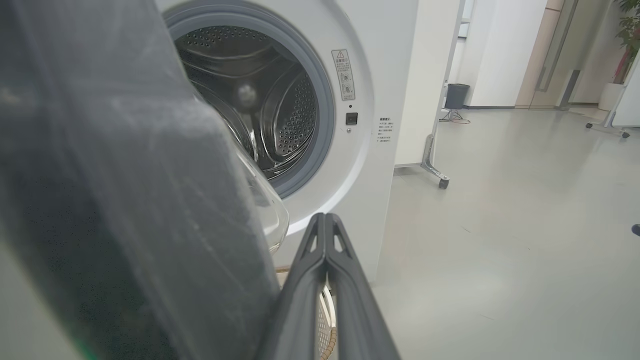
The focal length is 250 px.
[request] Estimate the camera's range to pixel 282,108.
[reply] 711 millimetres
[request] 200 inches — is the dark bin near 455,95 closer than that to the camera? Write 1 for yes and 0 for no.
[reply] 1
